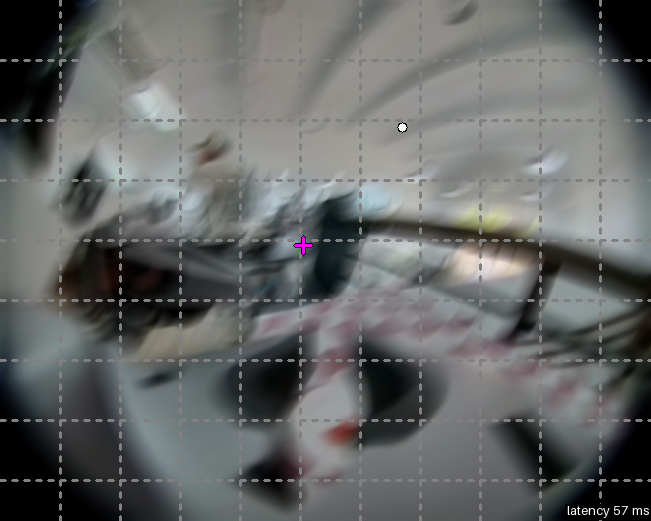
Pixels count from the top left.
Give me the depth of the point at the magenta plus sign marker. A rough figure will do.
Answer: 5ft.
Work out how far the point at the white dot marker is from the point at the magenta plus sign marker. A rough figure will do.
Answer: 16ft.
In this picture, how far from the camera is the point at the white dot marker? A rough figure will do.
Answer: 12ft.
